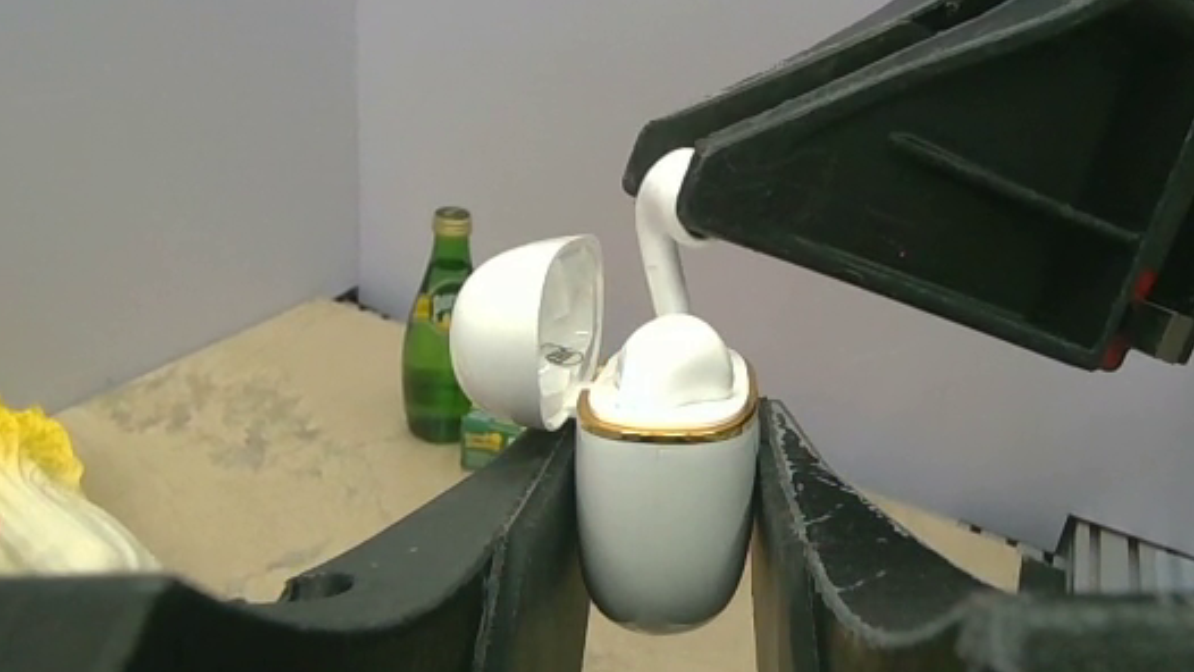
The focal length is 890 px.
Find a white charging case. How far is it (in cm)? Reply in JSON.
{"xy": [666, 416], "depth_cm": 10.5}
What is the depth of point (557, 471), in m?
0.11
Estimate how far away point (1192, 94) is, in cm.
14.9
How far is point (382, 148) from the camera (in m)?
0.87
